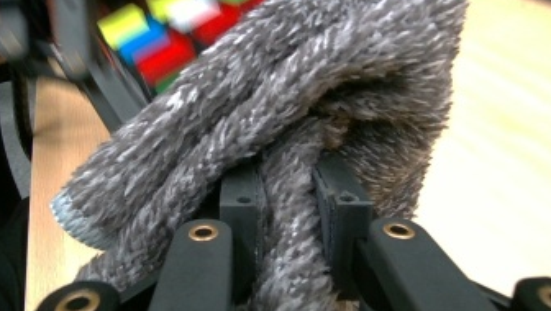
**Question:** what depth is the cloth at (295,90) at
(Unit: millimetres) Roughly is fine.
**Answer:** 76

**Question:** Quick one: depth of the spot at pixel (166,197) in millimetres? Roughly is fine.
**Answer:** 76

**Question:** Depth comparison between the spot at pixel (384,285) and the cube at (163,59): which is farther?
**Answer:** cube at (163,59)

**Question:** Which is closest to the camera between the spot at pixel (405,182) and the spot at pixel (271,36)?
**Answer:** spot at pixel (271,36)

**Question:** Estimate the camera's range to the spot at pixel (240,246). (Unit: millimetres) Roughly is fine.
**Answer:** 72

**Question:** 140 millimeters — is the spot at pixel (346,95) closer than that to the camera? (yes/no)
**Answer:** Yes.

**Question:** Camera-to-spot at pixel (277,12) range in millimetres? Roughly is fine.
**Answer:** 79

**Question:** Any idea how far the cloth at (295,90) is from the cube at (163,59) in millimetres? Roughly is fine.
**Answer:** 52

